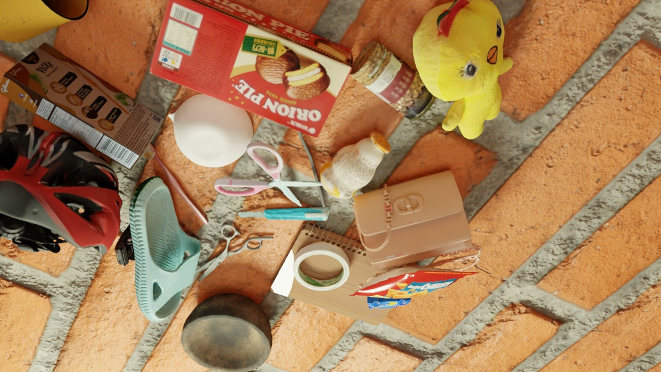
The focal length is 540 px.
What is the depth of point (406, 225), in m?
0.785
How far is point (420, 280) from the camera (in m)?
0.785
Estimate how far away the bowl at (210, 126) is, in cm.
76.9
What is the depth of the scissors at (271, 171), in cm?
79.2
